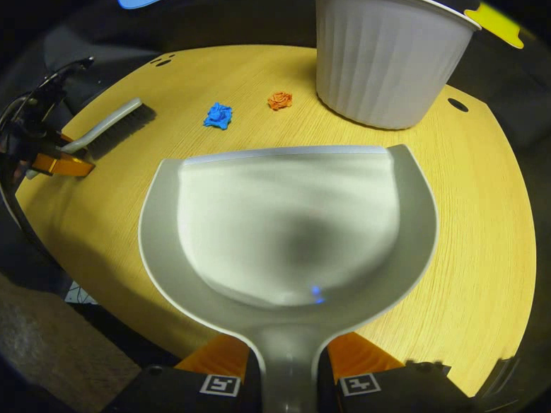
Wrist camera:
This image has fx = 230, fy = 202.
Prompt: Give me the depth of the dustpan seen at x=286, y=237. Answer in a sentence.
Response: The camera is 0.168 m from the dustpan seen at x=286, y=237.

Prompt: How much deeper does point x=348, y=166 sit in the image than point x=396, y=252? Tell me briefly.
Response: Around 0.030 m deeper.

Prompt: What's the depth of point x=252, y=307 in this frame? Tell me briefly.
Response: Somewhere near 0.141 m.

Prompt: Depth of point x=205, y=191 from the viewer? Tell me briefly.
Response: Somewhere near 0.184 m.

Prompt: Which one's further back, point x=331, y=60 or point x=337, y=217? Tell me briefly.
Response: Point x=331, y=60, I'd say.

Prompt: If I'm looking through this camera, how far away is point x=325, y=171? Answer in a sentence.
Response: That's 0.173 m.

